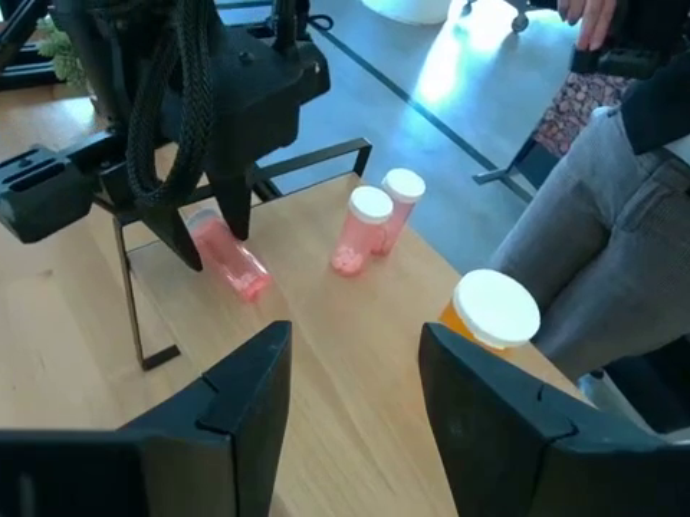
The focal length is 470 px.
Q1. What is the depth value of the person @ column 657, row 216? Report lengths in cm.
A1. About 57.4 cm

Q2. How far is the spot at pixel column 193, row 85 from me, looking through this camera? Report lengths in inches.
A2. About 6.7 in

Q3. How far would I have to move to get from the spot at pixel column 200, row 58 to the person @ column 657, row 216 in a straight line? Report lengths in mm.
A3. About 586 mm

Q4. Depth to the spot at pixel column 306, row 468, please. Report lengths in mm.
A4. About 234 mm

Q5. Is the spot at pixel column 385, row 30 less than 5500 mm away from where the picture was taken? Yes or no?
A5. Yes

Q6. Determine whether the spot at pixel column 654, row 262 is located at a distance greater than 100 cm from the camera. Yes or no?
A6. No

